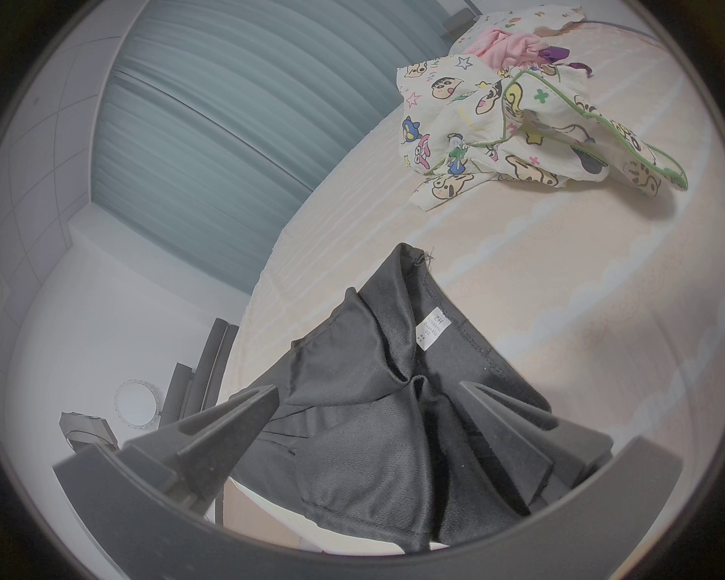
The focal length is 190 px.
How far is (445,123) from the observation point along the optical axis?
175 mm

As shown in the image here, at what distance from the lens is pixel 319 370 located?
216 millimetres

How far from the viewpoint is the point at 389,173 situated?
0.372 metres

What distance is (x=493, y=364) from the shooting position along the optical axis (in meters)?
0.104

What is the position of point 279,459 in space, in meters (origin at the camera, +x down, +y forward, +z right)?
(0.198, 0.174, -0.098)

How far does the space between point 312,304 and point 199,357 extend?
7.376 ft

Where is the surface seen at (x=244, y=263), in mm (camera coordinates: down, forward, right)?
(-306, 1987, -1336)

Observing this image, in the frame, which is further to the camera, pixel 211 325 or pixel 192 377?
pixel 211 325

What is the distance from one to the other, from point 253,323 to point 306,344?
495 mm

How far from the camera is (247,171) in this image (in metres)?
1.285

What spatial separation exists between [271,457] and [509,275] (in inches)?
12.68

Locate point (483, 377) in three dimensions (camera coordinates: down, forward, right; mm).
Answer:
(55, 104, 75)

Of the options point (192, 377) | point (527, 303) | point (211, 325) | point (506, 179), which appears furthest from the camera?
point (211, 325)

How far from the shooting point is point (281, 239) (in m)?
1.141

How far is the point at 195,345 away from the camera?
1.693 meters

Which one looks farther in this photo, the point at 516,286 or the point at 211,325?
the point at 211,325

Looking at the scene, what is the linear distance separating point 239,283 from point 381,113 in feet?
7.684

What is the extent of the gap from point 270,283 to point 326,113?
122.6 cm

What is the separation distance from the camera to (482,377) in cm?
10.5

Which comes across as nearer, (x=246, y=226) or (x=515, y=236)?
(x=515, y=236)

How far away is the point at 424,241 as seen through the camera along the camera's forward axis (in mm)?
205

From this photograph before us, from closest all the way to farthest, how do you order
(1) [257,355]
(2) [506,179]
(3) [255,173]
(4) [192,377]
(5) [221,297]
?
(2) [506,179] → (1) [257,355] → (3) [255,173] → (4) [192,377] → (5) [221,297]

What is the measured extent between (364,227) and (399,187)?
91 mm
